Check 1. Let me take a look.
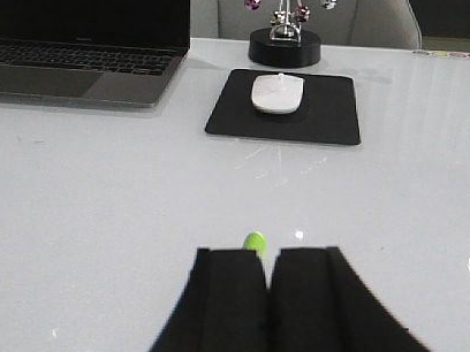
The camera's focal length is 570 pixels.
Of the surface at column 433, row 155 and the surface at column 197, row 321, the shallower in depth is the surface at column 197, row 321.
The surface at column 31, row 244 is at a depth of 424 mm.
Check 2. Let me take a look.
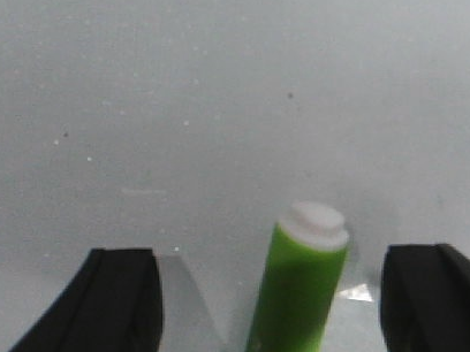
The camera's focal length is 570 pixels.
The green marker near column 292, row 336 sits 120 mm from the camera.
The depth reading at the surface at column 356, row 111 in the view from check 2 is 120 mm.
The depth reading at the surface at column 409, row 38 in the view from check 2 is 115 mm.
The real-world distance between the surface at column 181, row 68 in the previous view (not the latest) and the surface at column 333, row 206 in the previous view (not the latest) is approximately 370 mm.
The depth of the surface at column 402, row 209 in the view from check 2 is 125 mm.
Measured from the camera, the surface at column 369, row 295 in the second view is 131 mm away.
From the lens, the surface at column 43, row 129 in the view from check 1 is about 588 mm away.
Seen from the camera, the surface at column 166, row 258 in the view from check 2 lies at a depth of 131 mm.
